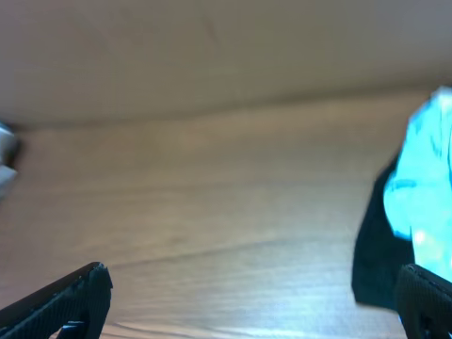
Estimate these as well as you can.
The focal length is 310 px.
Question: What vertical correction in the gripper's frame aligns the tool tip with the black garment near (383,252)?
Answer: 19.0 cm down

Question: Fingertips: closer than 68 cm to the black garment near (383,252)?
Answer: Yes

